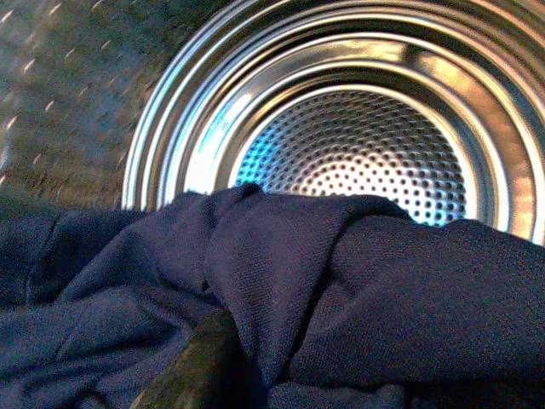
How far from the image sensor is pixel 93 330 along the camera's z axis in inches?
3.59

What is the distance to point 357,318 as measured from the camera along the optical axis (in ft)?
0.216

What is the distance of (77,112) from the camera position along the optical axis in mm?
423

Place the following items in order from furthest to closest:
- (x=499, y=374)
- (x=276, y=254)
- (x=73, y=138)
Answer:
(x=73, y=138)
(x=276, y=254)
(x=499, y=374)

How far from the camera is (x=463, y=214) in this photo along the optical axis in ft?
1.297

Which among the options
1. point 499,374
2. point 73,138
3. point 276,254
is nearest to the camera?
point 499,374

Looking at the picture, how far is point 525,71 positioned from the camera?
1.100 ft

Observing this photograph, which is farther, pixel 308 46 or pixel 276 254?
pixel 308 46

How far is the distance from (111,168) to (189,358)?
0.470 metres

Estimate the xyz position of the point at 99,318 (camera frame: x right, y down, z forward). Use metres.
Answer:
(-0.047, 0.031, 0.092)

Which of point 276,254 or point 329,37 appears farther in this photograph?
point 329,37

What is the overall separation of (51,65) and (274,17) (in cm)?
27.2

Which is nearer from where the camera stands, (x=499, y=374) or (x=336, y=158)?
(x=499, y=374)

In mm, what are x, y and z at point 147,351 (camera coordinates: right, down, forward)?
(-33, 40, 91)

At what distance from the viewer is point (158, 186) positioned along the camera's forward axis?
19.11 inches

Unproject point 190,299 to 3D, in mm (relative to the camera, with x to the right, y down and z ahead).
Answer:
(-23, 28, 97)

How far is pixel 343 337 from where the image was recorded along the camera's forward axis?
66mm

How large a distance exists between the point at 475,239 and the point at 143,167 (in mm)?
474

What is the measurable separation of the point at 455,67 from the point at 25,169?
48.7 centimetres

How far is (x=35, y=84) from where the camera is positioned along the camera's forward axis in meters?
0.368

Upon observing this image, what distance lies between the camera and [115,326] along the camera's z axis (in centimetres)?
9.1

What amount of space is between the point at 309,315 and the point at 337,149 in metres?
0.408

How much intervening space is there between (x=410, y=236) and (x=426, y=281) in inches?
0.43
